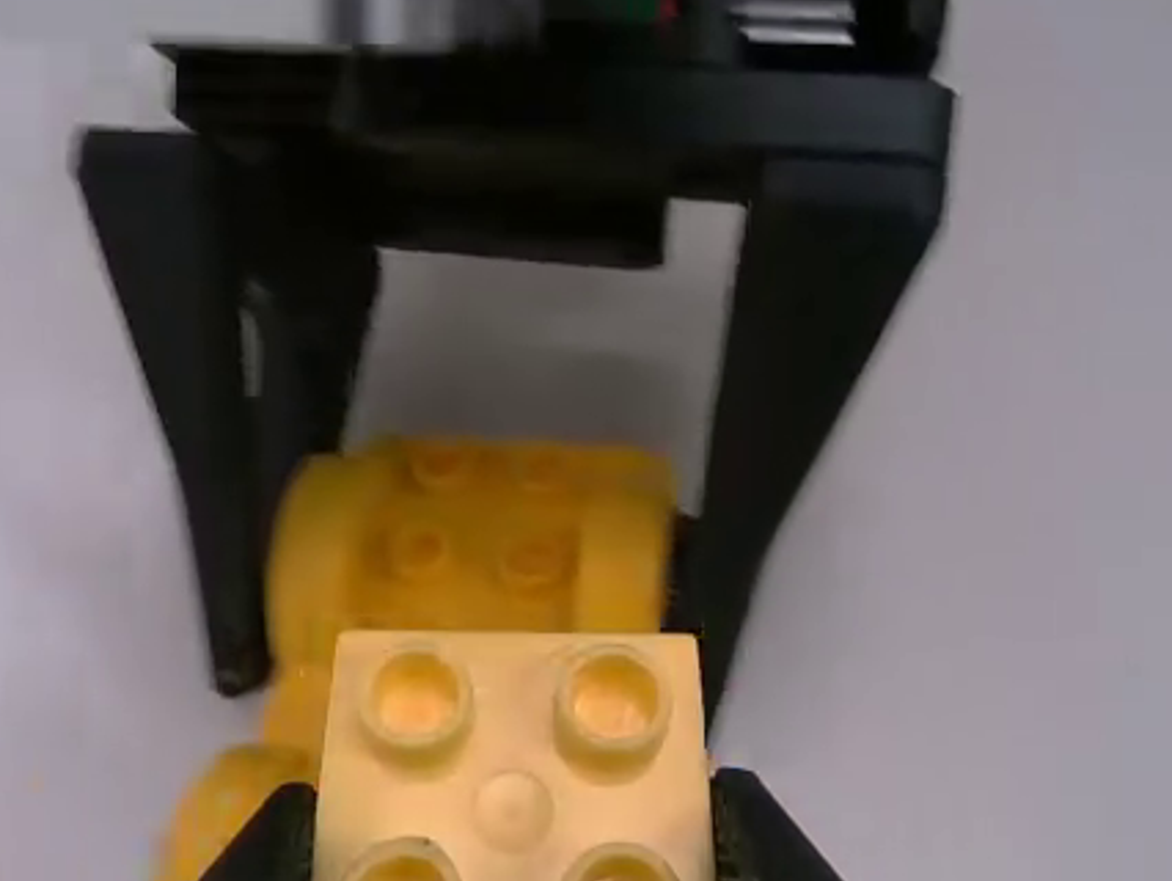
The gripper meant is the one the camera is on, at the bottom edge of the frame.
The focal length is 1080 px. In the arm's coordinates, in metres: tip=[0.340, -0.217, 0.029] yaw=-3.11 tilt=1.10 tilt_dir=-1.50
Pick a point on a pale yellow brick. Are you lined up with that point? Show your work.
Pale yellow brick: at (513, 813)
Where the gripper would land if it went straight down: (513, 840)
Offset right in the picture: about 0.001 m
Offset up in the picture: about 0.001 m
Picture right, in the arm's axes = (cos(yaw), sin(yaw)) = (cos(-3.11), sin(-3.11)) = (-1.000, -0.032)
Picture up, in the arm's axes = (-sin(yaw), cos(yaw)) = (0.032, -1.000)
Move = offset right * picture right + offset up * picture up = 0.001 * (-1.000, -0.032) + 0.001 * (0.032, -1.000) = (-0.001, -0.001) m
New position = tip + move = (0.340, -0.217) + (-0.001, -0.001) = (0.339, -0.218) m
Length of the move = sqrt((-0.001)^2 + (-0.001)^2) = 0.001 m
Lined up (within 0.02 m)? 0.001 < 0.02, so yes
